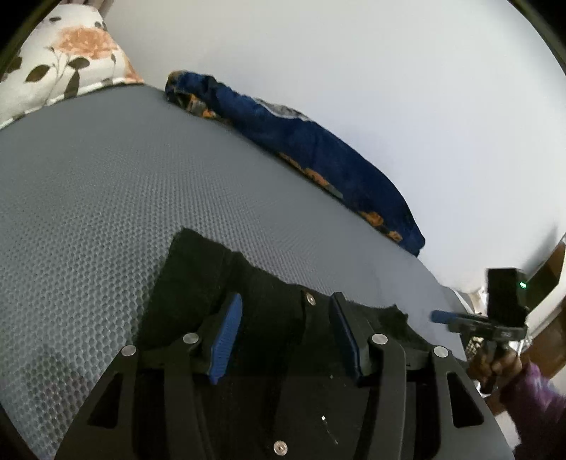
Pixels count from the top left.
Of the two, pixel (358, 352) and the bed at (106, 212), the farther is the bed at (106, 212).
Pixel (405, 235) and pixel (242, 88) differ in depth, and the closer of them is pixel (242, 88).
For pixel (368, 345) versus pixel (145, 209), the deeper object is pixel (145, 209).
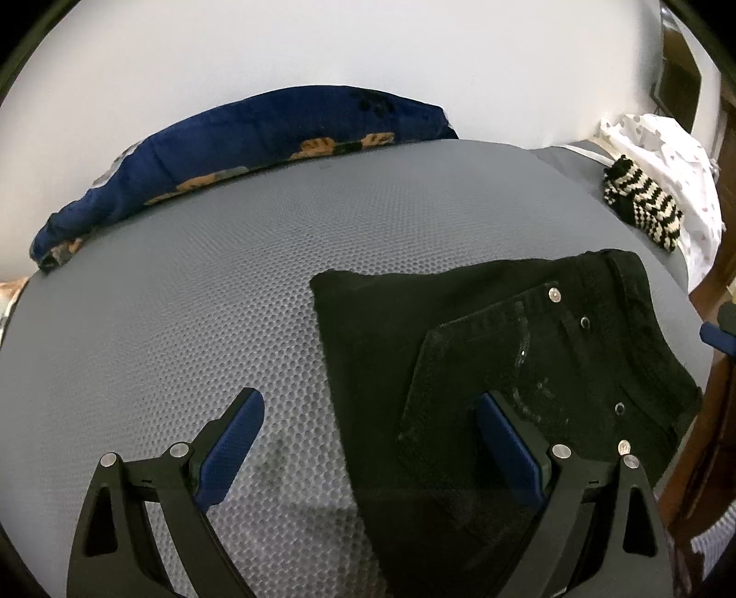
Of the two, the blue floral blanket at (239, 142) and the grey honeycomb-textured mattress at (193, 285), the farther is the blue floral blanket.
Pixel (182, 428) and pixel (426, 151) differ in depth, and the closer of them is pixel (182, 428).
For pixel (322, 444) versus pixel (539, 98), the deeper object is pixel (539, 98).
